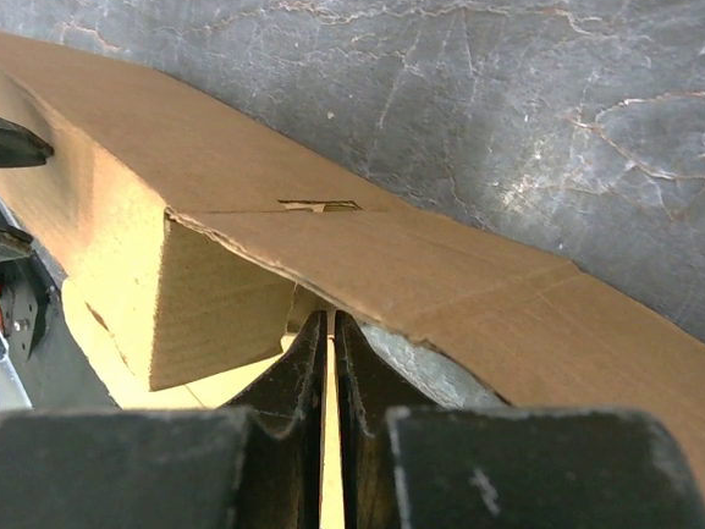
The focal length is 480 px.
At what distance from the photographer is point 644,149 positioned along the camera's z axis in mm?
118

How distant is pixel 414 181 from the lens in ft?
0.518

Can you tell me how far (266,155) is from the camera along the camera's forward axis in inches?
6.04

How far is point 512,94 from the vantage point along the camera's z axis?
0.448 ft

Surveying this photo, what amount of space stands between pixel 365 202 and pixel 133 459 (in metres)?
0.118

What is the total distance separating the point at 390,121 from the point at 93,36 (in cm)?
23.1

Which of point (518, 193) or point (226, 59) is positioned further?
point (226, 59)

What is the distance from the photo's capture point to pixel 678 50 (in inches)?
4.44

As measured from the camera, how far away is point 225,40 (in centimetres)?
21.0

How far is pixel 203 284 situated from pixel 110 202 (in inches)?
1.15

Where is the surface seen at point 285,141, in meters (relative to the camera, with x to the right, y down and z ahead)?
(-0.026, -0.047, 0.183)

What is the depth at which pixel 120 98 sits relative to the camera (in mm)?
155

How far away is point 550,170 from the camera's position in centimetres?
13.2

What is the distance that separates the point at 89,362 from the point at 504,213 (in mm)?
298

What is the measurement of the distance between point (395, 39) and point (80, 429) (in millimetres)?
156

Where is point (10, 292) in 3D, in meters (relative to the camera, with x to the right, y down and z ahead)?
(-0.286, 0.023, 0.385)

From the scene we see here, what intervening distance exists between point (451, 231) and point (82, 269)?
10.2cm

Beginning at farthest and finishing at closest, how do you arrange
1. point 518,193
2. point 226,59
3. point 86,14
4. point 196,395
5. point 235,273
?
point 86,14
point 196,395
point 226,59
point 518,193
point 235,273

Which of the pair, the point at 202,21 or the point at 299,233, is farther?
the point at 202,21

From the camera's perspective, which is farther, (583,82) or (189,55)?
(189,55)

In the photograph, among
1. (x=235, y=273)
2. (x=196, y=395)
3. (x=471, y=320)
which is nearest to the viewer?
(x=471, y=320)

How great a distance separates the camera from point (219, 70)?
0.214m

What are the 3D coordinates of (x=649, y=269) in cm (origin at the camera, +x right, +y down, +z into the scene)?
(7.4, 0.1, 12.0)
